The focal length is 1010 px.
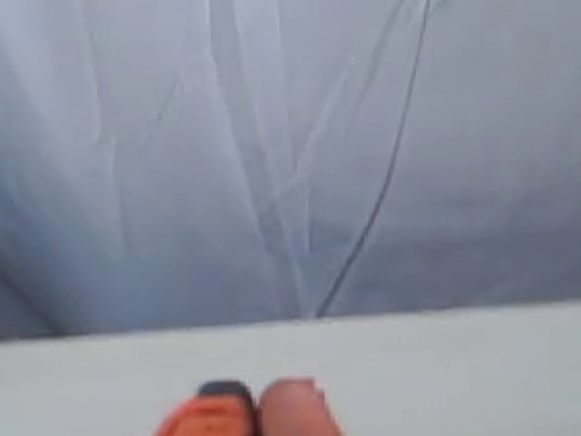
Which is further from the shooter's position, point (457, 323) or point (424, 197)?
point (424, 197)

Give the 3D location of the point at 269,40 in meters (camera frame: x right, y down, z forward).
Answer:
(-0.017, -0.143, 0.810)

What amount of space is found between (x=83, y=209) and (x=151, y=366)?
8.84 inches

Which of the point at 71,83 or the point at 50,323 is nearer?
the point at 71,83

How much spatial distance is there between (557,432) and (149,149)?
1.338ft

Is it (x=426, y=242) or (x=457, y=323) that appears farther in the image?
(x=426, y=242)

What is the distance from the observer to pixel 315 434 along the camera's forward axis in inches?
4.00

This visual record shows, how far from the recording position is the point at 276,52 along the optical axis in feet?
2.669

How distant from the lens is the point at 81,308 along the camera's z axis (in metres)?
0.887

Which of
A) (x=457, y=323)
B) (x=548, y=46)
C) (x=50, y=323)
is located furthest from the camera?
(x=50, y=323)

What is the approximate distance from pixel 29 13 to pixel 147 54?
9.8cm

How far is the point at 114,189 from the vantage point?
84.8cm

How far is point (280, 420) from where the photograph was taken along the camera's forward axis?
10.5 centimetres

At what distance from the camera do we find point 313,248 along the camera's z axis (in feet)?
2.822

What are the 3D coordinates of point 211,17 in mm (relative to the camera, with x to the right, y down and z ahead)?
(-63, -160, 804)

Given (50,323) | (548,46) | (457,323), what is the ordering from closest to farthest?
(457,323) < (548,46) < (50,323)

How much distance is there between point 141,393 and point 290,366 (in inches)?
3.85

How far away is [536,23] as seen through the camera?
0.813 metres

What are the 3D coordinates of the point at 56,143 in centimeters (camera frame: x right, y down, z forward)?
(-19.3, -6.1, 83.0)

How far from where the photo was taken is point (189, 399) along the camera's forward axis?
62.6 centimetres

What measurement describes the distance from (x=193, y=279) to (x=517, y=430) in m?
0.361

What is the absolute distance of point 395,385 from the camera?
0.639 metres

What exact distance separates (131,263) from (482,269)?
0.978 feet
